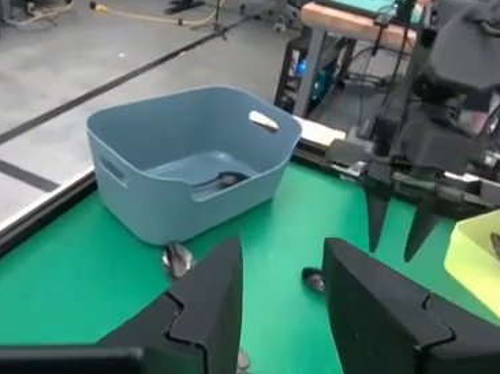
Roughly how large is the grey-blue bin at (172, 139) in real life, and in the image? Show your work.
Real span ~ 27.6 cm
Edge pixels: (98, 184), (297, 141)
Apparent span = sqrt((297 - 98)**2 + (184 - 141)**2) = 204 px
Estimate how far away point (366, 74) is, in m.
3.044
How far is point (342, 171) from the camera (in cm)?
74.3
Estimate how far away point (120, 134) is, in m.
0.599
